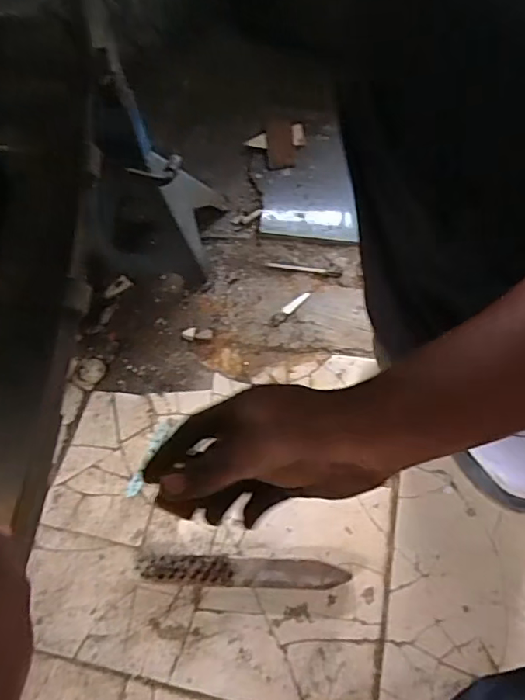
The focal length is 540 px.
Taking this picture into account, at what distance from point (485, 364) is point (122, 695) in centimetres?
47.7

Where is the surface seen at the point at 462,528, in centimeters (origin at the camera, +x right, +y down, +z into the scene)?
(21.3, 19.0, 57.5)

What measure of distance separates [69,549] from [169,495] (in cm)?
34.3

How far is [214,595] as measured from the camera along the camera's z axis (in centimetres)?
56.4

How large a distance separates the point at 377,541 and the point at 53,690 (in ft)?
1.166

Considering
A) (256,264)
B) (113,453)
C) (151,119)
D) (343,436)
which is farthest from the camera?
(151,119)

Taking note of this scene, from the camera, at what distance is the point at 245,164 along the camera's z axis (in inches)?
34.56

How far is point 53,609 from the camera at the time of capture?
22.32 inches

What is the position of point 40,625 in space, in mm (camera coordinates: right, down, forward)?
(-229, 284, 558)

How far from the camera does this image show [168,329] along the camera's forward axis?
0.749 m

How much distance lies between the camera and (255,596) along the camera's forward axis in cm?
56.0

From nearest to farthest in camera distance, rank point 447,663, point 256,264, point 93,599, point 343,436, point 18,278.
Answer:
1. point 343,436
2. point 18,278
3. point 447,663
4. point 93,599
5. point 256,264

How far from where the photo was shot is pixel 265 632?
54.4 centimetres

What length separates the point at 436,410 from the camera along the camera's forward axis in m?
0.297

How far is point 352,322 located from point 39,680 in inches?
21.01

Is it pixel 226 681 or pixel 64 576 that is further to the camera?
pixel 64 576

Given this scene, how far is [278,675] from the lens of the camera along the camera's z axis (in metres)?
0.522

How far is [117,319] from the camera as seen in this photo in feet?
2.498

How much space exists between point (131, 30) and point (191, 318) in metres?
0.523

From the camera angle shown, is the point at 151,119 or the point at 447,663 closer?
the point at 447,663

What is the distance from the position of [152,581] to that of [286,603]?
0.465ft

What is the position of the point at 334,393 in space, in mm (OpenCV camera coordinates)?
(43, 26, 322)

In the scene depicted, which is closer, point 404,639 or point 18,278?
point 18,278
